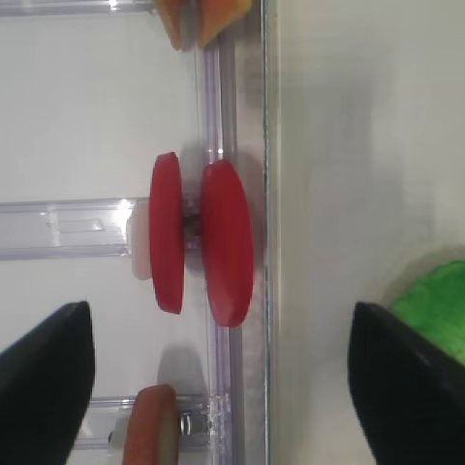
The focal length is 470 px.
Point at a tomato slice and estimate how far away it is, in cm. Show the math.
Position in the image: (226, 217)
Edge pixels: (220, 161), (233, 325)
Size in pixels = sqrt((233 - 220)**2 + (325 - 161)**2) = 165 px
Real size ~ 7.8 cm
Depth = focal length * real size / size in pixels = 470 * 7.8 / 165 = 22.2 cm
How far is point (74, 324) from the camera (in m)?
0.105
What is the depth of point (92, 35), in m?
0.267
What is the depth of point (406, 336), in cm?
9.7
